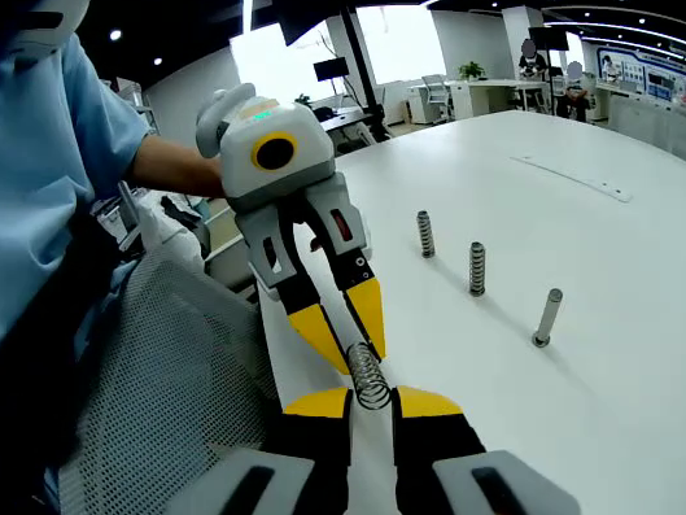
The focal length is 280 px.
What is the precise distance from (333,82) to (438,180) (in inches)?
162.09

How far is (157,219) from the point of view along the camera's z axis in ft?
2.695

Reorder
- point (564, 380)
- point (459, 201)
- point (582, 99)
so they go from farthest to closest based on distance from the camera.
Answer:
point (582, 99) → point (459, 201) → point (564, 380)

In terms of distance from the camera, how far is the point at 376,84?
3931 millimetres

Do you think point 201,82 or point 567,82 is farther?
point 201,82

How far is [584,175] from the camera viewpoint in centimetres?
35.5

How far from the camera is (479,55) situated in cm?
376.7

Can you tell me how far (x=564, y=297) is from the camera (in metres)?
0.201

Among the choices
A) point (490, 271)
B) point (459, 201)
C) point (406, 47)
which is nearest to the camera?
point (490, 271)

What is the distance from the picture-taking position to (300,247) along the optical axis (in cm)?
43.4

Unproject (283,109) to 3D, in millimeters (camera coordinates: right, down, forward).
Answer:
(-36, -84, 138)

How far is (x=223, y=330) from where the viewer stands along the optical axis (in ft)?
0.958

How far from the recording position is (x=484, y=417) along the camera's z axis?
0.154 m

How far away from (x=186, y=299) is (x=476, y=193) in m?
0.450

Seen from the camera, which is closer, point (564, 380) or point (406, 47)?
point (564, 380)

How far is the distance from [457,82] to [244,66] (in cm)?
328.1

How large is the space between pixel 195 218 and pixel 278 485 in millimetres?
1413

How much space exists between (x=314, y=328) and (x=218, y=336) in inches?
7.23

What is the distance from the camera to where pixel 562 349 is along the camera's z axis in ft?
0.540

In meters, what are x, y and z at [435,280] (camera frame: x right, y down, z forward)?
(0.099, 0.025, 0.283)

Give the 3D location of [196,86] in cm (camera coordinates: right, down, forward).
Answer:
(-245.1, -271.8, 330.8)

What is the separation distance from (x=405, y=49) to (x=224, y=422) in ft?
17.215

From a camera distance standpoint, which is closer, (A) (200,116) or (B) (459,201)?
(A) (200,116)
